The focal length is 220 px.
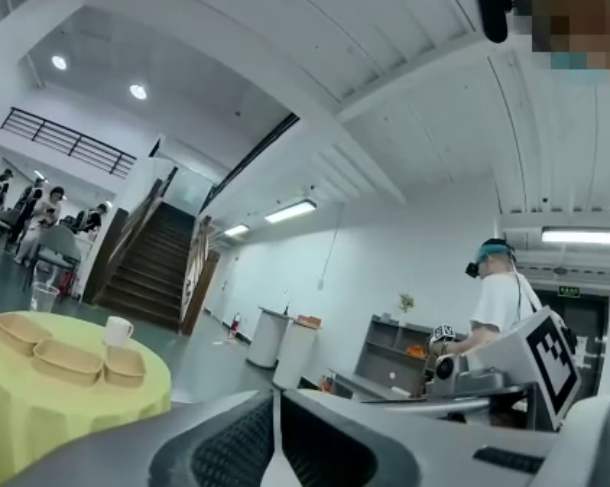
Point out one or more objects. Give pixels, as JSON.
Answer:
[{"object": "containers", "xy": [70, 357]}]

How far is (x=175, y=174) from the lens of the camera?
653.6cm

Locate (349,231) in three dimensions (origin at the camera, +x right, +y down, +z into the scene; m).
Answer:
(0.585, -0.159, 2.937)

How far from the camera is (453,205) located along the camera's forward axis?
6.581 feet

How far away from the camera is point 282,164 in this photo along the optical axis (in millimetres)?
2681

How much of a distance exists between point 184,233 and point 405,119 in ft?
16.939

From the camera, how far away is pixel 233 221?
17.652 ft

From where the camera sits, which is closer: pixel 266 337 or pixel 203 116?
pixel 266 337

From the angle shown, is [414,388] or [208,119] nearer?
[414,388]

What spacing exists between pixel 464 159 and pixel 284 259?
9.712 feet

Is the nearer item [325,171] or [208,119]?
[325,171]

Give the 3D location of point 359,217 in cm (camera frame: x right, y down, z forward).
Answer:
(71.4, -35.0, 291.5)

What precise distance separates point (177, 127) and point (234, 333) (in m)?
6.490

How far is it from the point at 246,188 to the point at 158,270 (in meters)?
2.097

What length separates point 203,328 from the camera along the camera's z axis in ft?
11.089

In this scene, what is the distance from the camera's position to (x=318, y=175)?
288.6 cm

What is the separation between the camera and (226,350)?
103.46 inches

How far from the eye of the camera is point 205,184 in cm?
744.8
